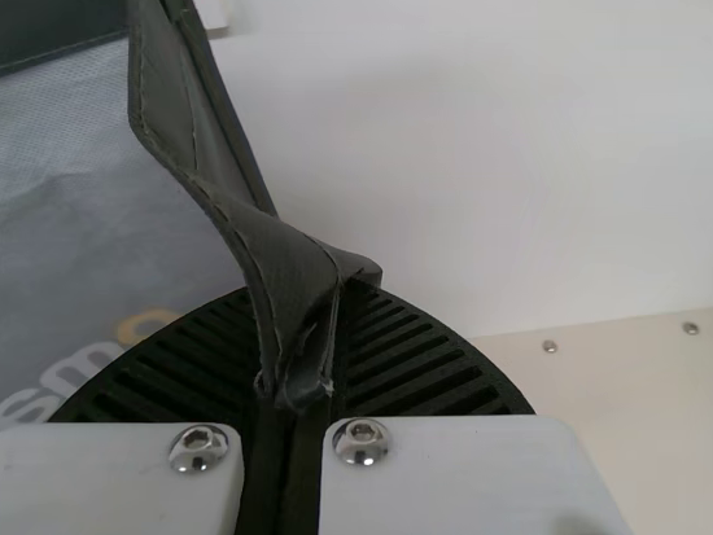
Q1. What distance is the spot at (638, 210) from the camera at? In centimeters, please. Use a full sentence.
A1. From the viewpoint of this photo, the spot at (638, 210) is 39.5 cm away.

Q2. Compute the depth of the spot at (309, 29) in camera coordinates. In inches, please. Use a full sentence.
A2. The estimated depth of the spot at (309, 29) from the camera is 9.8 in.

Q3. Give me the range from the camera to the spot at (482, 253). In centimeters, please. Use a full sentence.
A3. The z-distance from the camera to the spot at (482, 253) is 41.4 cm.

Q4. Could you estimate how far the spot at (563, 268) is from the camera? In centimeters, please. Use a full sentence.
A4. Relative to the camera, the spot at (563, 268) sits at a depth of 44.5 cm.

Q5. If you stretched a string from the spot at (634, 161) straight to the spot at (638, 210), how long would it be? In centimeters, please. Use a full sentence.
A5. The distance separating the spot at (634, 161) and the spot at (638, 210) is roughly 5.8 cm.

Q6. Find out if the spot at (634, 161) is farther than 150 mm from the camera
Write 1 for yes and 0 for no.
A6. 1

